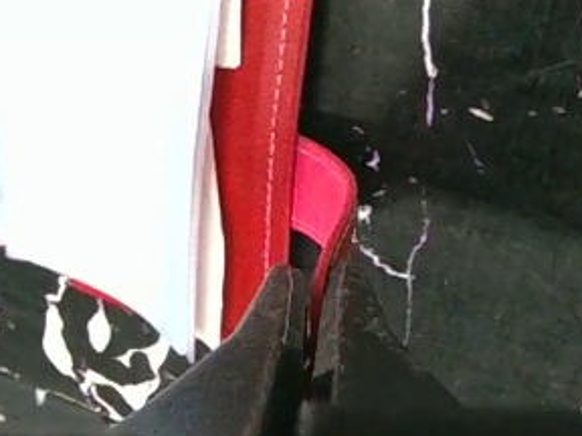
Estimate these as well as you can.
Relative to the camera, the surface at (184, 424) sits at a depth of eight centimetres.
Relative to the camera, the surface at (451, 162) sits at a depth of seventeen centimetres.
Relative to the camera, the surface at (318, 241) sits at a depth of nineteen centimetres.
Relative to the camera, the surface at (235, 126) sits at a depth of eighteen centimetres.
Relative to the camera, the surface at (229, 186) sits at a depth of nineteen centimetres.
